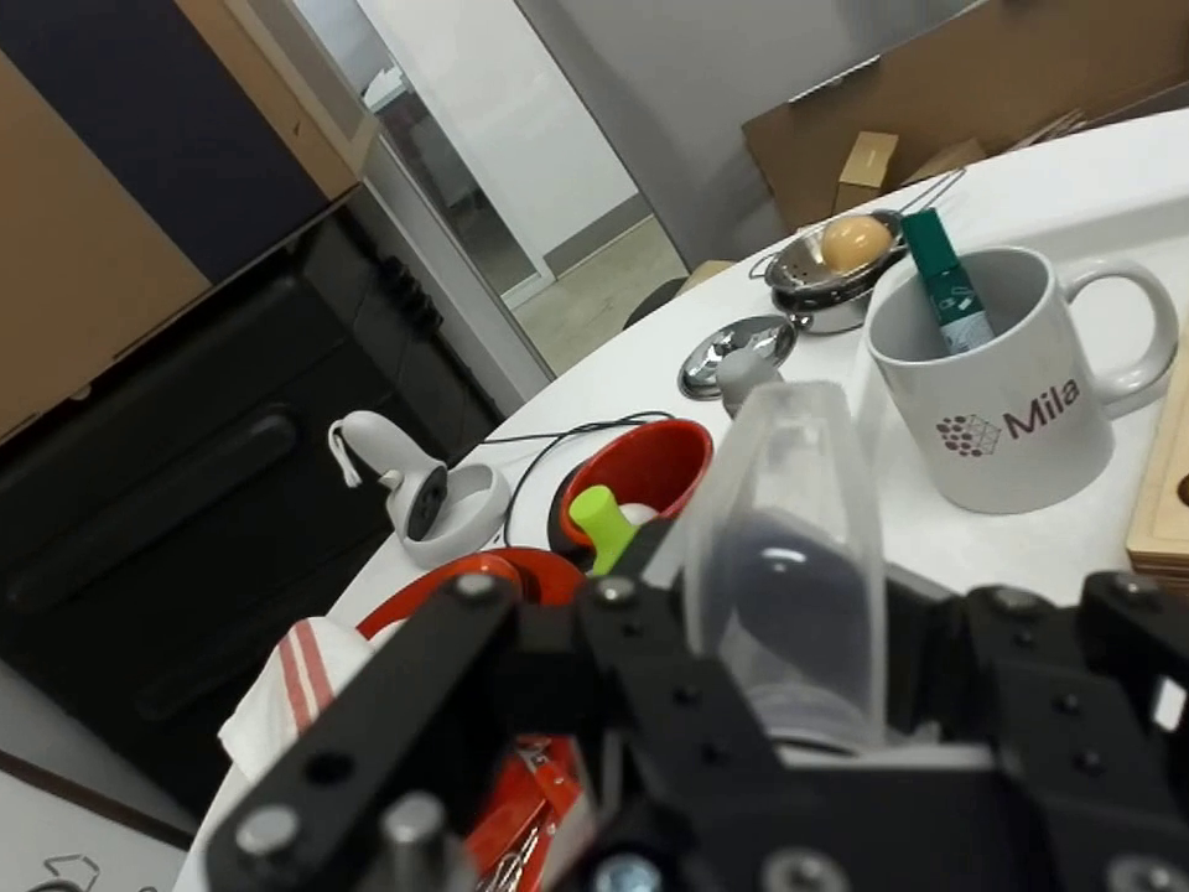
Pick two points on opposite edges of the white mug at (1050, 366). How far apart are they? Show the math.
Real size ~ 13.1 cm
Endpoints: (899, 408), (1178, 332)
Size in the image = sqrt((1178 - 899)**2 + (408 - 332)**2) = 289 px
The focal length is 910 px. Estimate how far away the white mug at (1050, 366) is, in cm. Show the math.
Depth = focal length * real size / size in the image = 910 * 13.1 / 289 = 41.2 cm
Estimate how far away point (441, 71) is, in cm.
332.0
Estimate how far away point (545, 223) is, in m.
3.610
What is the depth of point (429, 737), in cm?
10.0
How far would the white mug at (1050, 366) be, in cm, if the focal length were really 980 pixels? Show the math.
Depth = focal length * real size / size in the image = 980 * 13.1 / 289 = 44.4 cm
